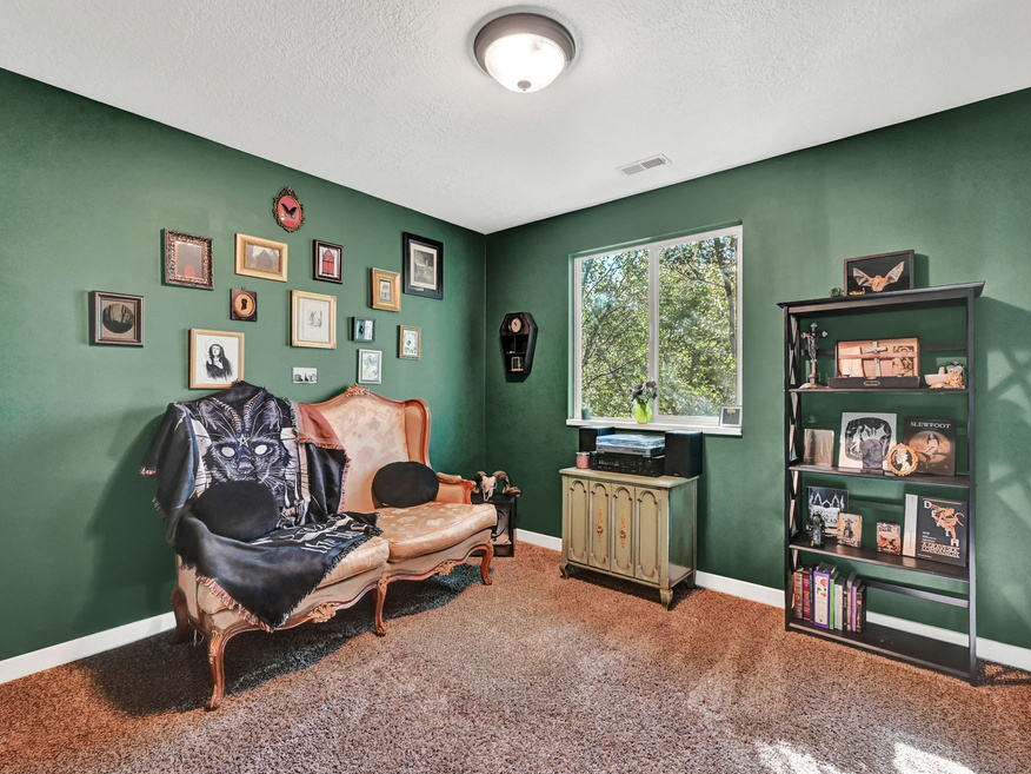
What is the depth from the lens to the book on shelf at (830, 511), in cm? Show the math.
Opposite edges: (828, 487), (828, 535)
Physical span across the line of sight ~ 25.9 cm
Span in the image = 535 - 487 = 48 px
Focal length ~ 520 px
Depth = focal length * physical span / span in the image = 520 * 25.9 / 48 = 280.6 cm
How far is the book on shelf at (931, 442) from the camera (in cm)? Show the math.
Opposite edges: (929, 417), (929, 473)
Physical span across the line of sight ~ 26.5 cm
Span in the image = 473 - 417 = 56 px
Depth = focal length * physical span / span in the image = 520 * 26.5 / 56 = 246.1 cm
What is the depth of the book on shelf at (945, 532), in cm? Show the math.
Opposite edges: (942, 499), (942, 562)
Physical span across the line of sight ~ 29.5 cm
Span in the image = 562 - 499 = 63 px
Depth = focal length * physical span / span in the image = 520 * 29.5 / 63 = 243.5 cm
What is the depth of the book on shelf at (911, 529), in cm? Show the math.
Opposite edges: (912, 493), (908, 556)
Physical span across the line of sight ~ 30.6 cm
Span in the image = sqrt((912 - 908)**2 + (556 - 493)**2) = 63 px
Depth = focal length * physical span / span in the image = 520 * 30.6 / 63 = 252.6 cm
